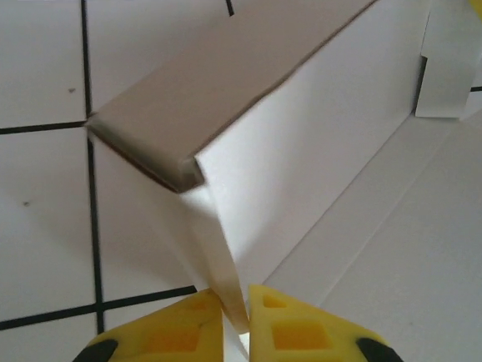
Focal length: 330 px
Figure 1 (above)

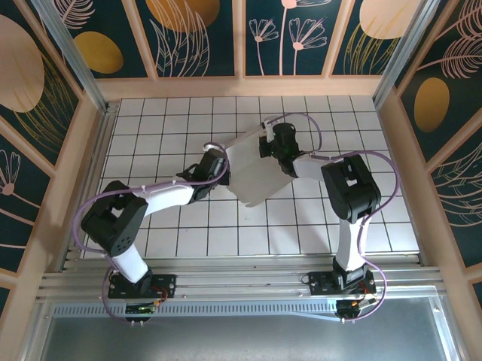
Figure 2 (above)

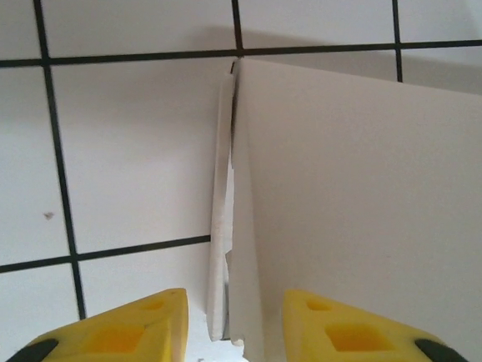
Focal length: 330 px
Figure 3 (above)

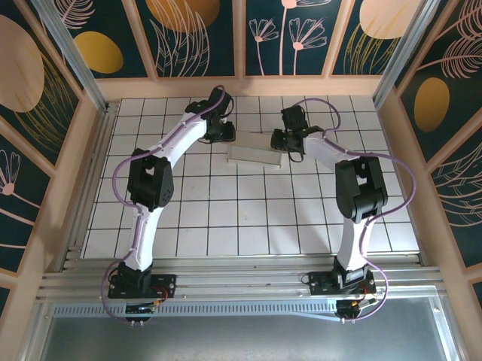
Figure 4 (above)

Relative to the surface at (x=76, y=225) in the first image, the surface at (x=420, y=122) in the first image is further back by two inches.
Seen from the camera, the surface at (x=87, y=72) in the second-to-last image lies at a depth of six inches.
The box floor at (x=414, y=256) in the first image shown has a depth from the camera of seven inches.
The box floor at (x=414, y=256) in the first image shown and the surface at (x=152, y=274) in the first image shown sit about six inches from each other.
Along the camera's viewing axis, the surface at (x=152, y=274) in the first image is six inches out.
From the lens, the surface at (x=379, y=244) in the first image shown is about seven inches away.
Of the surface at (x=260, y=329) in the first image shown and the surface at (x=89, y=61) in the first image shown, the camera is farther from the surface at (x=89, y=61) in the first image shown.
